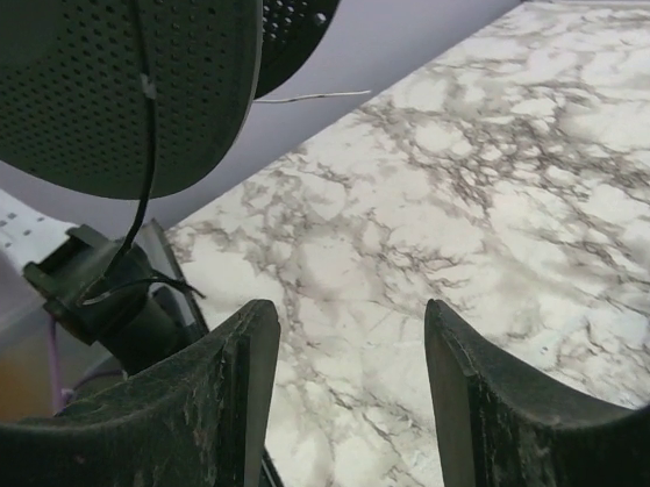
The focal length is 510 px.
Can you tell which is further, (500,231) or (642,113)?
(642,113)

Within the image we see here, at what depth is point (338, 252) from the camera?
1.757 feet

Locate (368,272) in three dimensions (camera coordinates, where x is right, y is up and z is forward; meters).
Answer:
(0.043, -0.029, 0.494)

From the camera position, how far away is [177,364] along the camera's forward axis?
0.321ft

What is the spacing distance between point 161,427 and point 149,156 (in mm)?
120

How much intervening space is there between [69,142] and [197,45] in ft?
0.249

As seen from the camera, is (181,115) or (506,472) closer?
(506,472)

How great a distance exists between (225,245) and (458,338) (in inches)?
21.98

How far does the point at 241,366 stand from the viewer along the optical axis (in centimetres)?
10.8

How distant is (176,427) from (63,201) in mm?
726

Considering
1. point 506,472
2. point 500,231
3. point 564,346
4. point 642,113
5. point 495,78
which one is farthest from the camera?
point 495,78

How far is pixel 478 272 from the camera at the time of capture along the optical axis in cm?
43.3

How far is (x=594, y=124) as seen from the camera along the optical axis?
516 mm

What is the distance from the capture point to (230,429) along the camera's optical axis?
100 millimetres

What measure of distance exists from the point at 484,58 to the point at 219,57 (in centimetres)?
69.7

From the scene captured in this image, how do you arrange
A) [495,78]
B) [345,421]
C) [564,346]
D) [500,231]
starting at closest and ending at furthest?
[564,346] → [345,421] → [500,231] → [495,78]

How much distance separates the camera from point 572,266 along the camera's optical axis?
15.52 inches

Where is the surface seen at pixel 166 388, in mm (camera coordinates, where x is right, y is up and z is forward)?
(-26, -24, 85)

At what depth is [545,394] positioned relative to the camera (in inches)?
2.96

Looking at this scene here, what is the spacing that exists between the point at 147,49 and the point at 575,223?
1.297 ft

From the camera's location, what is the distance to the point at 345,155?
2.256 ft

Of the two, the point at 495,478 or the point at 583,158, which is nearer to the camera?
the point at 495,478

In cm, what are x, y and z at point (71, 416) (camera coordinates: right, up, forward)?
(-3.4, -2.4, 7.1)
